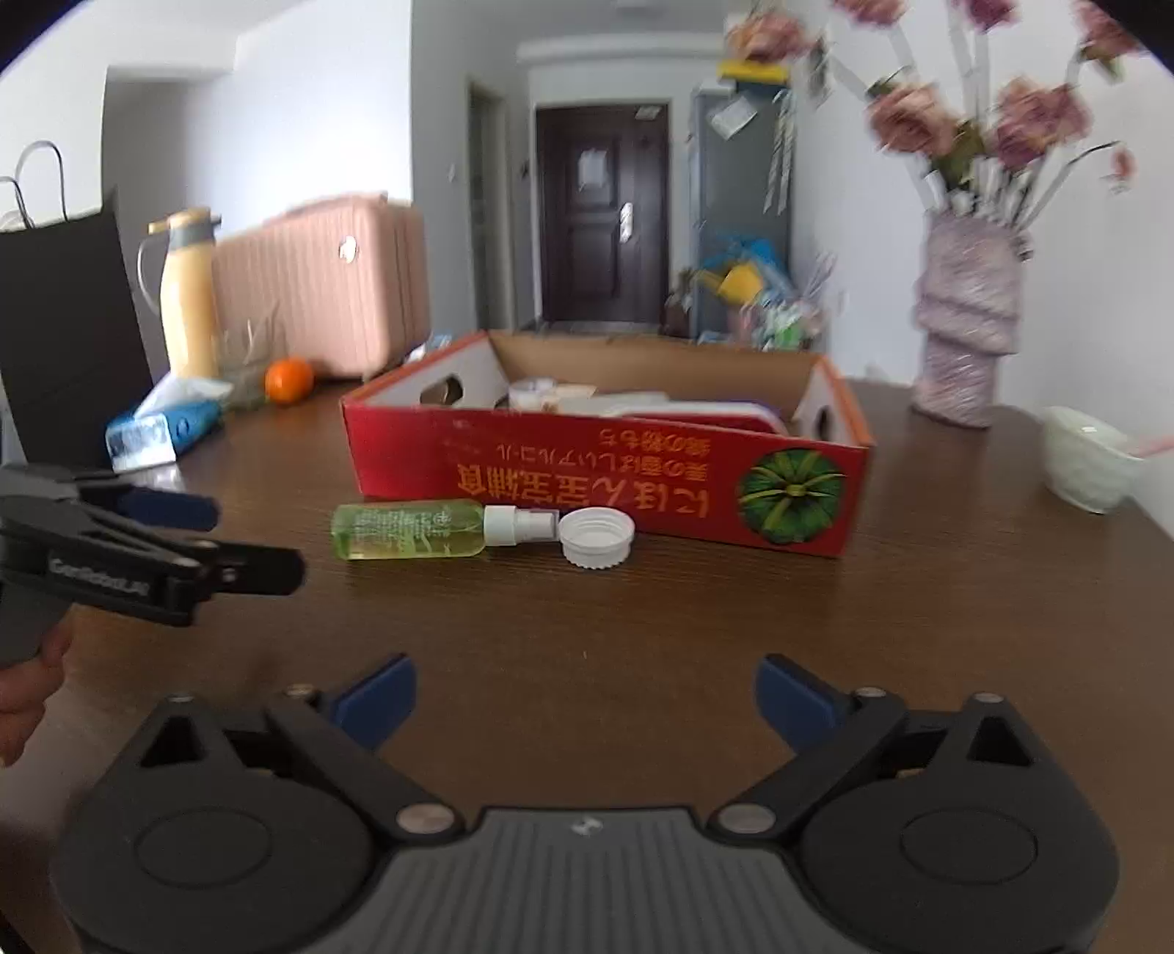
Does the white cap near <596, 534> surpass 2 inches in width? -> no
Could you work out the distance between the red cardboard box near <425, 432> and the white cap near <596, 534>? (Unit: inches) Number only. -> 4.9
